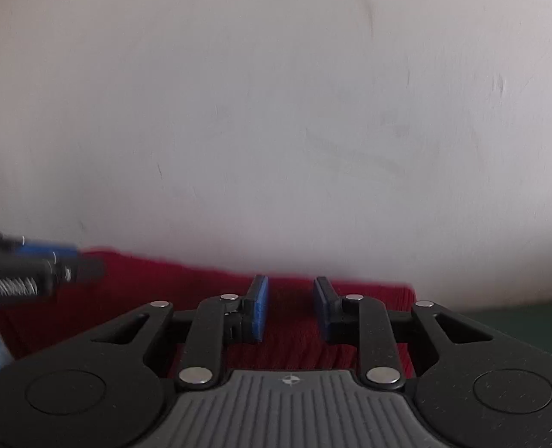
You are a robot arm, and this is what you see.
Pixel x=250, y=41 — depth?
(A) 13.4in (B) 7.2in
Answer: B
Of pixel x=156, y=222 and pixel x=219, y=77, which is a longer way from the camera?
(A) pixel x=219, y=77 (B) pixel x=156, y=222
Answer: B
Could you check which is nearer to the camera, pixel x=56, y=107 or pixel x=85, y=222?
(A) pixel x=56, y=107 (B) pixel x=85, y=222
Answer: A
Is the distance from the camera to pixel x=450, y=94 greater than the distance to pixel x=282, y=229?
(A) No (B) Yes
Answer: A
